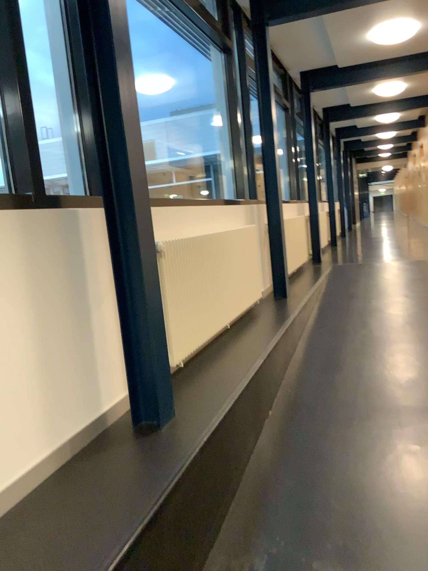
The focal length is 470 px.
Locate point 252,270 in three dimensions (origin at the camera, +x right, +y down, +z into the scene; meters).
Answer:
(0.37, -0.09, 4.48)

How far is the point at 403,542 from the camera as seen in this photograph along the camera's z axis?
1969 millimetres

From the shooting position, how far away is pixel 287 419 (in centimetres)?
305

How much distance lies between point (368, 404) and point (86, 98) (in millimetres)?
2505

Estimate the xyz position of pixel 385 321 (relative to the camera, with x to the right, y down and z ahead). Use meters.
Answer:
(1.68, 0.41, 4.61)

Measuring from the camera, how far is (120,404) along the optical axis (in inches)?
95.5

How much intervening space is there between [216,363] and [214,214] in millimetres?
1416

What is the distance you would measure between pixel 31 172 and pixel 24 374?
2.72 feet

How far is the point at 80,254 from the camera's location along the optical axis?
7.17ft

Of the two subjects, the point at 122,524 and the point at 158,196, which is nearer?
the point at 122,524

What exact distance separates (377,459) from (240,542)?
35.6 inches

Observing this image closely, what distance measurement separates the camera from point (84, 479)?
70.7 inches

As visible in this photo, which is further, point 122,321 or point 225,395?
point 225,395

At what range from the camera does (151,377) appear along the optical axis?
2.19 meters

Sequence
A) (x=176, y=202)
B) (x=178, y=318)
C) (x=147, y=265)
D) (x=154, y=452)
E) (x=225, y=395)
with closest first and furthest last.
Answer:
(x=154, y=452)
(x=147, y=265)
(x=225, y=395)
(x=178, y=318)
(x=176, y=202)

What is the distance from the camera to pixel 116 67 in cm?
201

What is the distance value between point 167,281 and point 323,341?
205 centimetres

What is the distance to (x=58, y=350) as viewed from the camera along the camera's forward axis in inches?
77.7

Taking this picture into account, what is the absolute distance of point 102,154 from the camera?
2.30 meters

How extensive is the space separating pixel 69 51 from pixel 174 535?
225cm

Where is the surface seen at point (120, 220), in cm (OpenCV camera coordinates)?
(-43, -27, 217)

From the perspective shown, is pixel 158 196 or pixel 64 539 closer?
pixel 64 539

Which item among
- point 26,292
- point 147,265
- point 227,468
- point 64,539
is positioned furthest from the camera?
point 227,468
